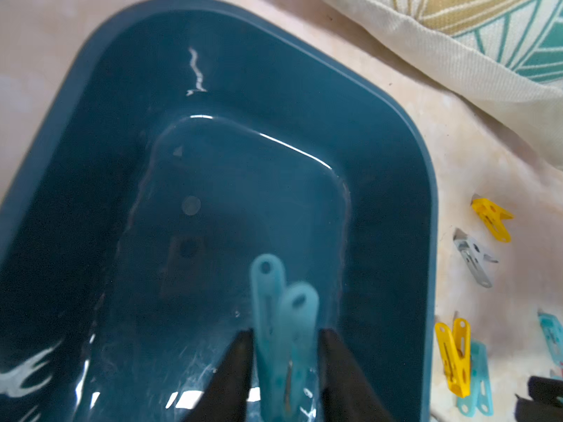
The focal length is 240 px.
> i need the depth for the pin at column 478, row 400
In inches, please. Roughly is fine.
8 inches
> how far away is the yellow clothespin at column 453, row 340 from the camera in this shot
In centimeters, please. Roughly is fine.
20 centimeters
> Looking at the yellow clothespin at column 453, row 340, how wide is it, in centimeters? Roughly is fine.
2 centimeters
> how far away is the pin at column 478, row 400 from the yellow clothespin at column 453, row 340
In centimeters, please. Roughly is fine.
7 centimeters
